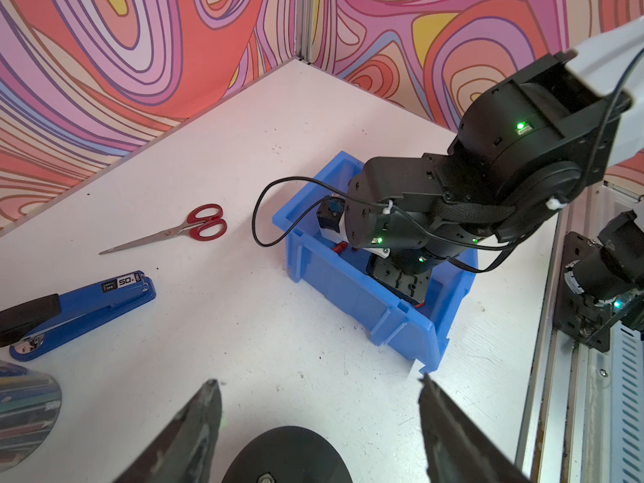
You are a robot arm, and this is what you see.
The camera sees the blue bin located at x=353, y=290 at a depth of 33cm.
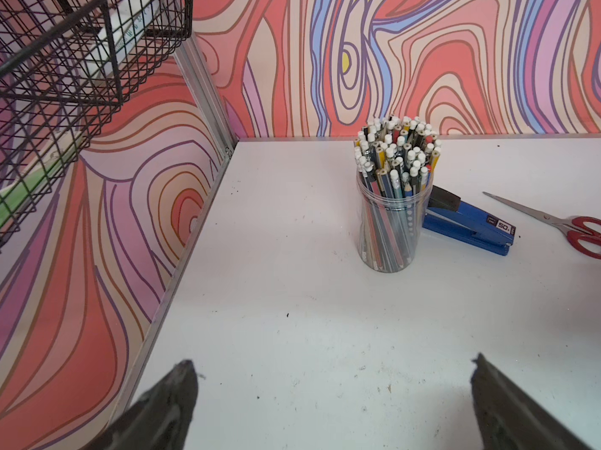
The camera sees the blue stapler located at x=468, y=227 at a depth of 38cm.
